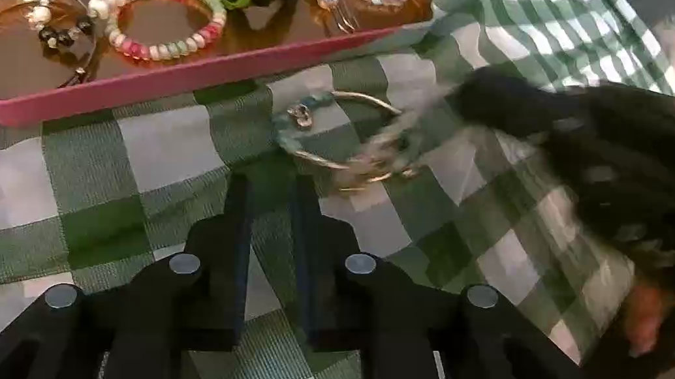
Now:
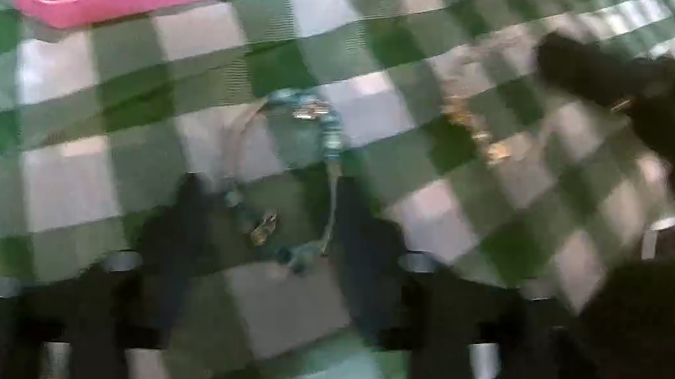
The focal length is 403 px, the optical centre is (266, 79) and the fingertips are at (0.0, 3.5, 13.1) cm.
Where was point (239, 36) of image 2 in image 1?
[218, 156]
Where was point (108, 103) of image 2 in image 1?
[68, 244]
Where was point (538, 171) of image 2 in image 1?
[528, 267]
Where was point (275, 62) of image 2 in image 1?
[259, 184]
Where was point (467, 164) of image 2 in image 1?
[463, 273]
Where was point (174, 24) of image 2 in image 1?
[143, 139]
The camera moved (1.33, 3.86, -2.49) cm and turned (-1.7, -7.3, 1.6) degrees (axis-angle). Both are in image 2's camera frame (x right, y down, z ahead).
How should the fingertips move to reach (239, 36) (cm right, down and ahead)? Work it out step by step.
Match in image 1: (218, 156)
Lens distortion: small
Without the rotation = (218, 156) rotated by (1.7, 7.3, -1.6) degrees = (272, 144)
Shift in y = 144 − 36 = 108 px
Pixels from centre = 144 − 79 = 65 px
Depth = (focal length × move down − pixels from centre × move ahead) ÷ shift = (403 × 3.86 − 65 × (-2.49)) ÷ 108 = (1555.58 − (-161.85)) ÷ 108 = 1717.43 ÷ 108 = 15.9 cm
Right of the camera = (x − centre x) × depth ÷ focal length = (239 − 266) × 15.9 ÷ 403 = -1.1 cm
Down from the camera = (y − centre y) × depth ÷ focal length = (36 − 79) × 15.9 ÷ 403 = -1.7 cm
Offset = (right, down, depth) − fingertips = (-1.1, -1.7, 15.9) − (0.0, 3.5, 13.1) = (-1.1, -5.2, 2.8) cm
Between the fingers? no
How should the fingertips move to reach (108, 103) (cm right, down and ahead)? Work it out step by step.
Match in image 1: (68, 244)
Lens distortion: too large to triangulate
Estimated depth ≈ 14.0 cm
Right of the camera ≈ -5.8 cm
Down from the camera ≈ 0.9 cm
Offset = (right, down, depth) − fingertips = (-5.8, 0.9, 14.0) − (0.0, 3.5, 13.1) = (-5.8, -2.6, 0.9) cm
Between the fingers? no
